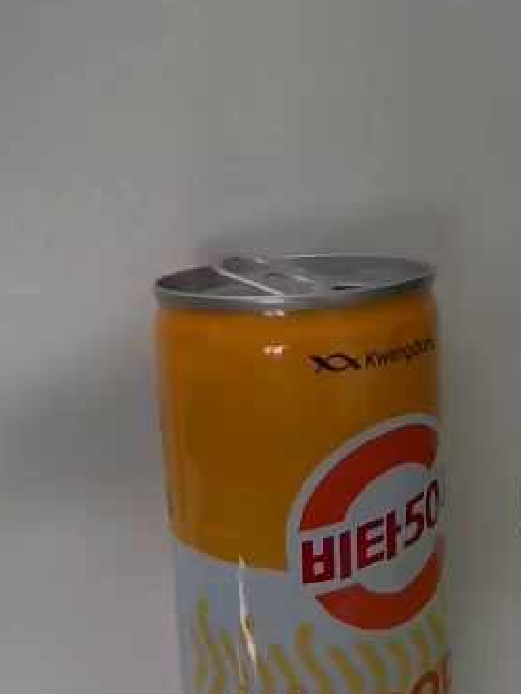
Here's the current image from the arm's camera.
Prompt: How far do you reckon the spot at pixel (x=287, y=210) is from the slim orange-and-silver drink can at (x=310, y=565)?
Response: 7.6 cm.

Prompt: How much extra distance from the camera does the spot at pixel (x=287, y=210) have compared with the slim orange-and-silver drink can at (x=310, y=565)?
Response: 3.9 cm.

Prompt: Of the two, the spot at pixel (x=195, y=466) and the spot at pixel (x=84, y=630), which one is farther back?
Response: The spot at pixel (x=84, y=630).

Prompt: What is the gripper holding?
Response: Nothing visible

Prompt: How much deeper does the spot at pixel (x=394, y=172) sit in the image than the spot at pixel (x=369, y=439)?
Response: 4.2 cm.

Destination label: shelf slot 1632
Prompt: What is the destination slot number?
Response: Slot 1632

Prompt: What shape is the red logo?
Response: The red logo is a ring, broken by lettering across its middle.

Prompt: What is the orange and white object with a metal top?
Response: It is a drink can.

